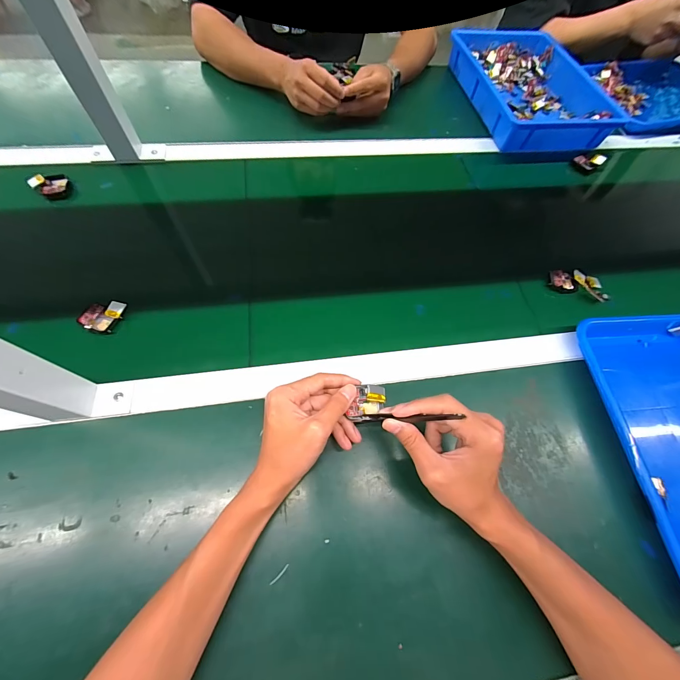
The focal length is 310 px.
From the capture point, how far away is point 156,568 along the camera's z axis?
0.29 metres

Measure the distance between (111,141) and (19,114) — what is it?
0.28 m

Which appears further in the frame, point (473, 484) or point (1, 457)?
point (1, 457)

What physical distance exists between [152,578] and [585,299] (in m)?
0.66

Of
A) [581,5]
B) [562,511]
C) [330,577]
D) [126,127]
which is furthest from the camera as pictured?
[581,5]

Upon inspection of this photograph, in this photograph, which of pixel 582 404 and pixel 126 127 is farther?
pixel 126 127

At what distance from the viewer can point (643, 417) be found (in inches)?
15.60

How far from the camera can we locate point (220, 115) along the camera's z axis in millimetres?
669

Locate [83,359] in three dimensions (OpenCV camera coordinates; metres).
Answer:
(-0.338, 0.026, 0.407)

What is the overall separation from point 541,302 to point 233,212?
73.3 centimetres

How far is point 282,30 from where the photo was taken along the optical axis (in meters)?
0.74

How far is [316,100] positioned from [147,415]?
1.904 ft

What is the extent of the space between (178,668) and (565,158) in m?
0.93

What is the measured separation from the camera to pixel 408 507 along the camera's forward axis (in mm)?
335

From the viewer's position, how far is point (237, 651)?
27.3 centimetres

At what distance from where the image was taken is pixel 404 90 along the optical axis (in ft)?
2.39

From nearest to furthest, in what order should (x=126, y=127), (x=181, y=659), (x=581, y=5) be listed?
(x=181, y=659), (x=126, y=127), (x=581, y=5)

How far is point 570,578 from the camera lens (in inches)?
10.45

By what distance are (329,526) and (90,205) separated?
627 mm

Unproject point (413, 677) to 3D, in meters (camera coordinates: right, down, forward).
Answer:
(0.066, 0.303, 0.278)

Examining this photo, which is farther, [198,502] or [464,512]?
[198,502]

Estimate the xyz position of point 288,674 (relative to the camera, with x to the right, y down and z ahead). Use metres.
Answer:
(-0.046, 0.295, 0.273)

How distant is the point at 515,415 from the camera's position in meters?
0.39
